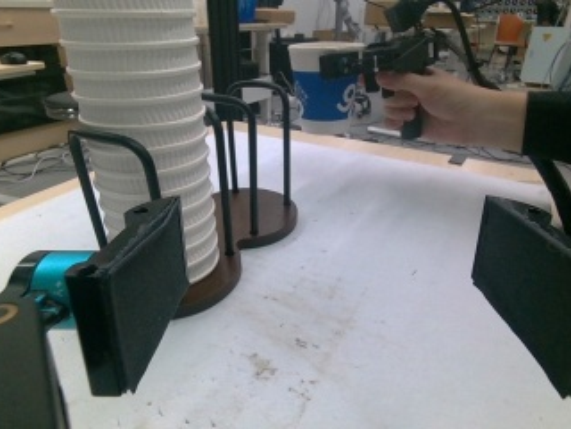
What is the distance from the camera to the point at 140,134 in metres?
0.227

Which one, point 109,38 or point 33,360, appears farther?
point 109,38

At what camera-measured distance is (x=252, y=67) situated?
306.1 cm

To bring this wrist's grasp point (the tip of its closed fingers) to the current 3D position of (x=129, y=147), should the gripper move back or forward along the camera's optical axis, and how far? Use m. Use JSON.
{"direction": "forward", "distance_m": 0.104}

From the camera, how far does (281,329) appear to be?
0.265 m

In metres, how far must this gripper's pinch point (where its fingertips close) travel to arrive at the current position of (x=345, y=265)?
0.223

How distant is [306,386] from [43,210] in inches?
13.70

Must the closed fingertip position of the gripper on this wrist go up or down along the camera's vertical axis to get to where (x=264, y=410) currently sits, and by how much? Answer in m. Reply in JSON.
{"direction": "down", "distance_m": 0.100}

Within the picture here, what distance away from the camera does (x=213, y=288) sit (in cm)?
28.7

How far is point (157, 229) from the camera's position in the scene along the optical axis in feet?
0.283

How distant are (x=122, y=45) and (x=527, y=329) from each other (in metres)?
0.215

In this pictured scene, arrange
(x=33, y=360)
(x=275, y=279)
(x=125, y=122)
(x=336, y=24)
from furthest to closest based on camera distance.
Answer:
(x=336, y=24) → (x=275, y=279) → (x=125, y=122) → (x=33, y=360)

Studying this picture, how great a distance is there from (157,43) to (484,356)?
0.886 feet

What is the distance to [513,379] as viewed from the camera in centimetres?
22.7

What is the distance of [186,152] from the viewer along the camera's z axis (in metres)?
0.247

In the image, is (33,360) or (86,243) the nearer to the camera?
(33,360)

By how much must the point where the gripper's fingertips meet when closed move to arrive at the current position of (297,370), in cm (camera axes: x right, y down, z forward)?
(-0.6, 8.7, 12.1)

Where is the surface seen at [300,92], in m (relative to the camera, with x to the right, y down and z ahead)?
(0.017, -0.134, 0.424)

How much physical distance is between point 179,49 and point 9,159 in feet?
8.668

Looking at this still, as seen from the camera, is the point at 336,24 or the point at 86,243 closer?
the point at 86,243

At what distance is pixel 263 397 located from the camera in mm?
218

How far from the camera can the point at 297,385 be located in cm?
22.6

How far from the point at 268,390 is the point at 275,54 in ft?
12.243

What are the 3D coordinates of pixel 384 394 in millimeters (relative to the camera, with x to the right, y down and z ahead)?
(57, 103, 220)

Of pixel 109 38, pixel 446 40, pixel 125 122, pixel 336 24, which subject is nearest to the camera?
pixel 109 38

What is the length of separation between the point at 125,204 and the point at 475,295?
10.33 inches

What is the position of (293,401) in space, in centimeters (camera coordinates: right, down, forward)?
(0.5, 10.5, 21.7)
